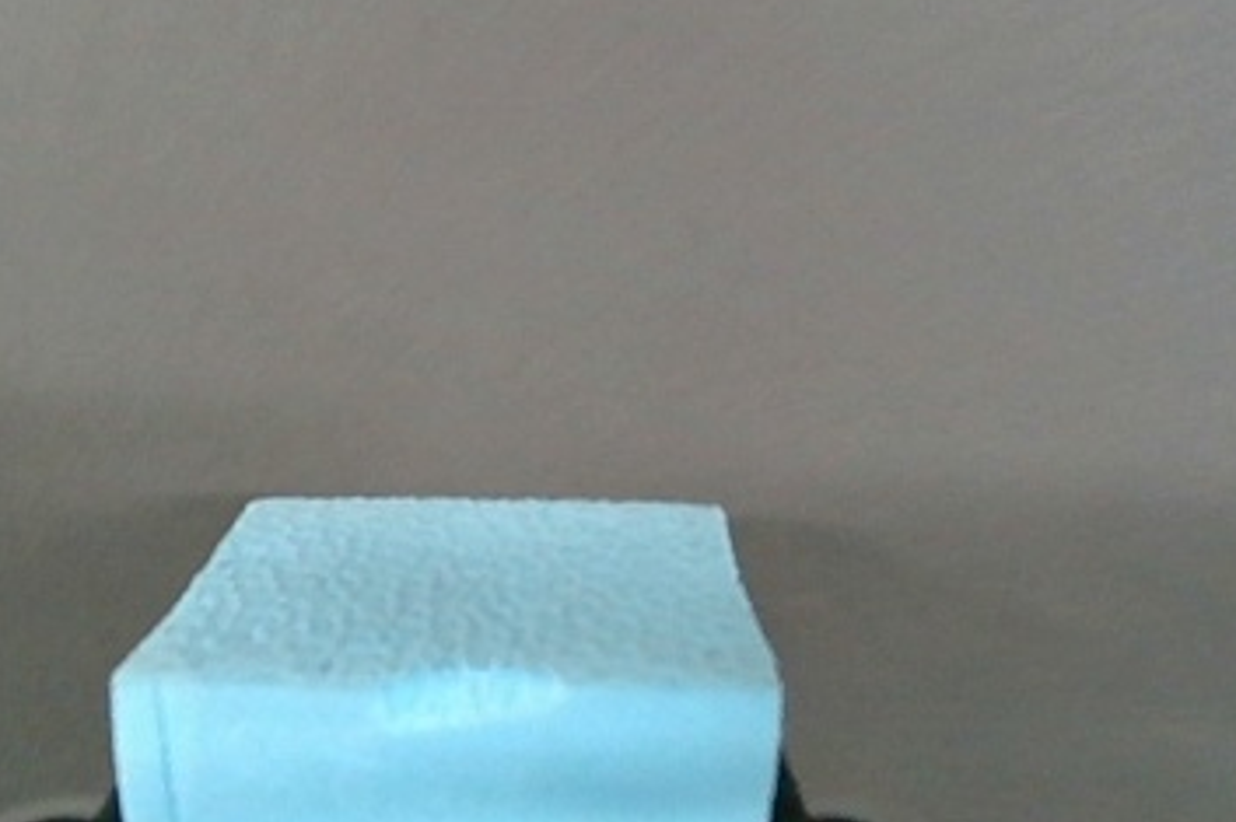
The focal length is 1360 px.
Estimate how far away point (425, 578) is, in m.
0.15
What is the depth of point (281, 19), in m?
0.19
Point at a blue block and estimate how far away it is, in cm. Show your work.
Location: (449, 746)
Edges: (124, 802), (768, 802)
Size in the image = 768 − 124 = 644 px
Actual size ≈ 5.6 cm
Distance from the camera = focal length × actual size ÷ size in the image = 1360 × 5.6 ÷ 644 = 11.8 cm
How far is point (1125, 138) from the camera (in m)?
0.19
